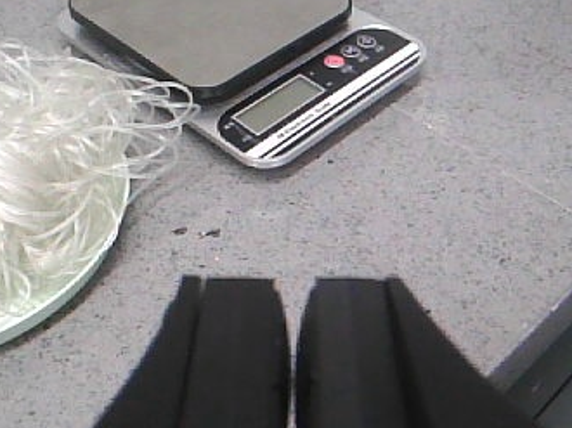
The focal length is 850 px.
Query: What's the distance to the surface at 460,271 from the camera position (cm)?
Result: Estimated at 41.5 centimeters.
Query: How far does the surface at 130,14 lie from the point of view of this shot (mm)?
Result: I'd say 511 millimeters.
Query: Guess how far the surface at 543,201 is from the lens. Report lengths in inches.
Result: Estimated at 17.5 inches.
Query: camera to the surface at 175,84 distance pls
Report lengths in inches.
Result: Roughly 18.3 inches from the viewpoint.
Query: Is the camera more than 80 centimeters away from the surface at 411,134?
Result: Nope
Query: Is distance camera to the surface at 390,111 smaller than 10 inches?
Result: Nope
